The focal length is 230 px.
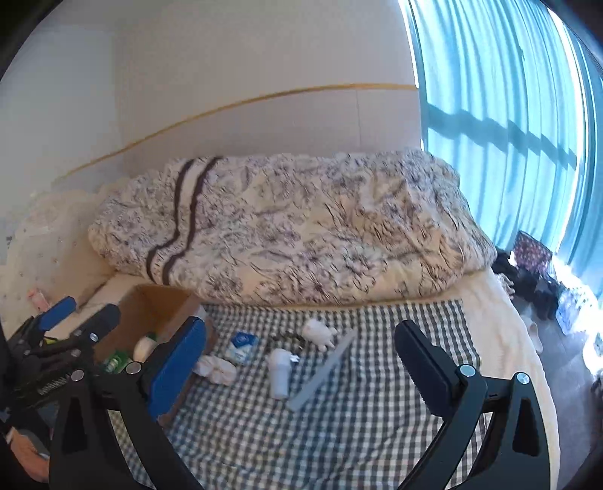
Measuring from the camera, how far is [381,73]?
860 millimetres

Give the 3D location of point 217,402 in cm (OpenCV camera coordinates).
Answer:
(-16.3, 29.3, 36.7)

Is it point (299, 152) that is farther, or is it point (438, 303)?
point (299, 152)

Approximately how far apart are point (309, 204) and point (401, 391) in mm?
577

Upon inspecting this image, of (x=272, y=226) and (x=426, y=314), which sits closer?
(x=426, y=314)

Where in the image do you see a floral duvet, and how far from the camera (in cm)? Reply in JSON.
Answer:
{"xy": [294, 226], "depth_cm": 69.9}

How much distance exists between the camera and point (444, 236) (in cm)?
47.7

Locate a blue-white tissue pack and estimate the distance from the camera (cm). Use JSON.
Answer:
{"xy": [242, 346], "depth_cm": 47.0}

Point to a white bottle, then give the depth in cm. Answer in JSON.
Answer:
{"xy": [279, 373], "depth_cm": 39.5}

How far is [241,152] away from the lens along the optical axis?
121.9cm

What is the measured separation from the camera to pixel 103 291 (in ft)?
2.44

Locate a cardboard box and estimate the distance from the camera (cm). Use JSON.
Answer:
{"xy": [151, 301], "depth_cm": 52.3}

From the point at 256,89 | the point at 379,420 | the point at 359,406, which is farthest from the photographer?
the point at 256,89

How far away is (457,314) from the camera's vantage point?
1.387 ft

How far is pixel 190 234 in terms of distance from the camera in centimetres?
82.3

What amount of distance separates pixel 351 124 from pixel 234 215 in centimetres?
76.0

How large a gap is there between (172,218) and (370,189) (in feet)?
2.54

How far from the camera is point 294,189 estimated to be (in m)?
0.77

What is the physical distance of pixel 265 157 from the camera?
2.890ft

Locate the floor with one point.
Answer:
[570,384]

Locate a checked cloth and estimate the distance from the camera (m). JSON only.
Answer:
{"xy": [339, 426], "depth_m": 0.306}

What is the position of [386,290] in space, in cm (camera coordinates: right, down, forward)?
(19.4, 8.3, 49.8)

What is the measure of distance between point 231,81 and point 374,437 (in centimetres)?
155.0
